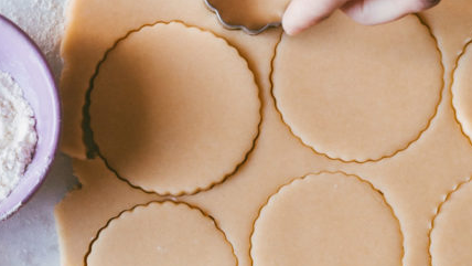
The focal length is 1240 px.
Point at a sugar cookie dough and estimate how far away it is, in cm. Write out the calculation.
Pixel: (173, 108)
Endpoints: (96, 72), (250, 146)
Span in the image = √((250 − 96)² + (146 − 72)²) = 171 px
True span ≈ 7.6 cm
Depth = focal length × true span / span in the image = 1240 × 7.6 / 171 = 55.1 cm
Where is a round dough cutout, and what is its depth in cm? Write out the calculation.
Pixel: (357, 86)
Endpoints: (274, 93), (442, 78)
Span in the image = √((442 − 274)² + (93 − 78)²) = 169 px
True span ≈ 7.6 cm
Depth = focal length × true span / span in the image = 1240 × 7.6 / 169 = 55.8 cm
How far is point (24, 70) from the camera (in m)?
0.53
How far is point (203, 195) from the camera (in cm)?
55.3
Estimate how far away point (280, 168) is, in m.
0.55
